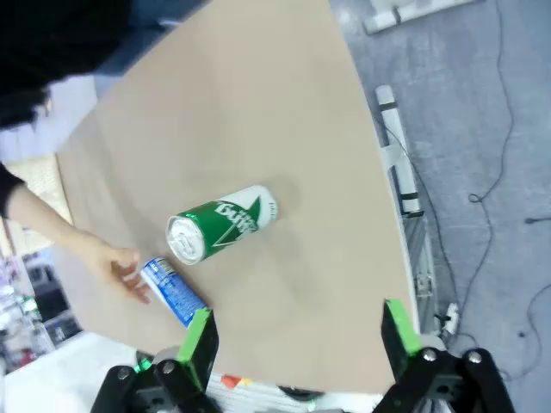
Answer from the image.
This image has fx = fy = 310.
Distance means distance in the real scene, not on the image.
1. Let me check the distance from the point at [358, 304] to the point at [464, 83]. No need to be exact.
About 949 millimetres.
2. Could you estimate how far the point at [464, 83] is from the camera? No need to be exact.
About 865 millimetres.
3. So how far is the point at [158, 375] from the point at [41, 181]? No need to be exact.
About 863 millimetres.
